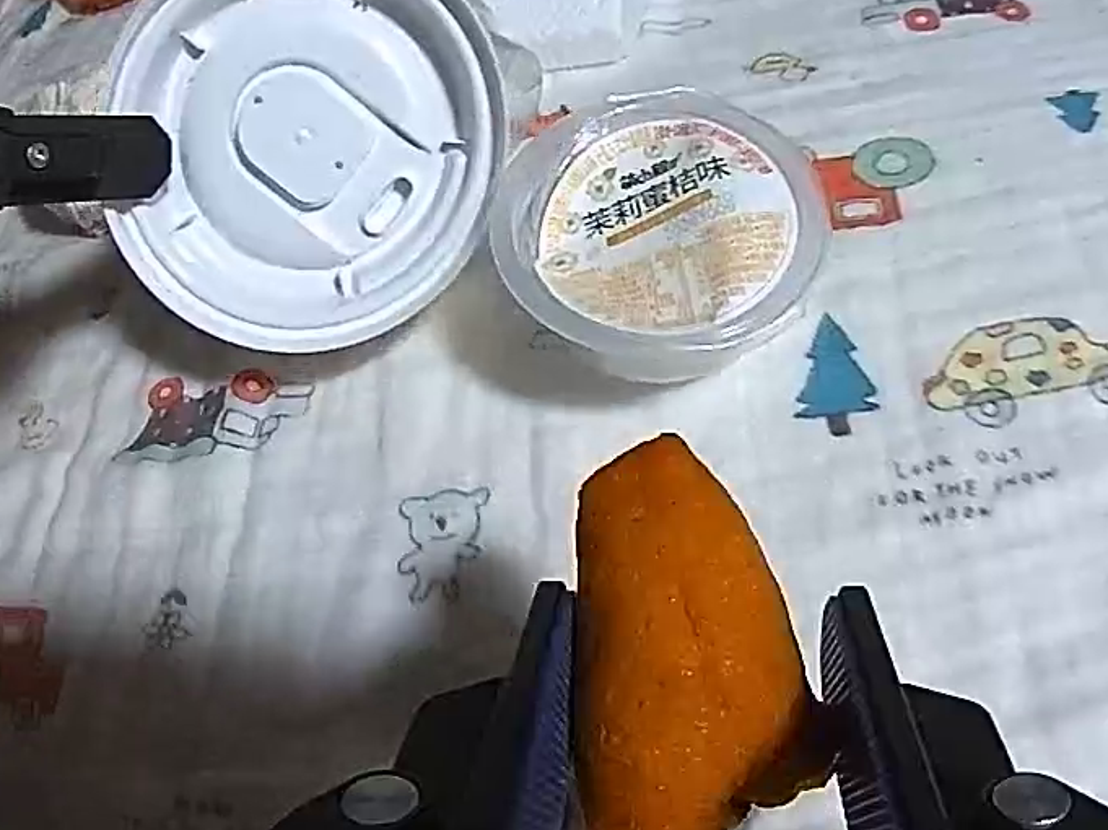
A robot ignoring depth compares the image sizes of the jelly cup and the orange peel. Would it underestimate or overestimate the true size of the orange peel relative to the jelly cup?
Overestimate

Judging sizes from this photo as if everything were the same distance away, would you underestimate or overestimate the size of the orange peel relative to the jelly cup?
Overestimate

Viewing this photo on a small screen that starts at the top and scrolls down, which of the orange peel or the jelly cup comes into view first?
The jelly cup

